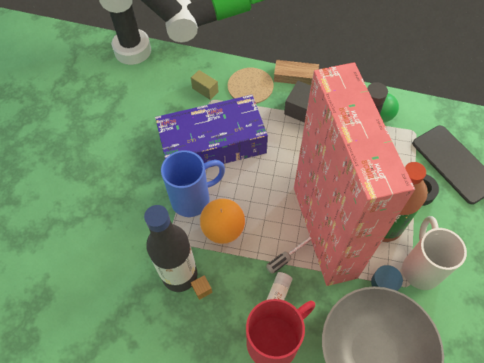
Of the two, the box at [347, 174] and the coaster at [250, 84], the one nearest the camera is the box.
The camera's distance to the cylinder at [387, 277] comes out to 76.1 cm.
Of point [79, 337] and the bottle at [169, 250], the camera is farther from point [79, 337].
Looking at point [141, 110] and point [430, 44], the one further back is point [430, 44].
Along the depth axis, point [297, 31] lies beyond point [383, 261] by 151.5 cm.
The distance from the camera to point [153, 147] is 92.2 cm.
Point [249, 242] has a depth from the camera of 82.2 cm.
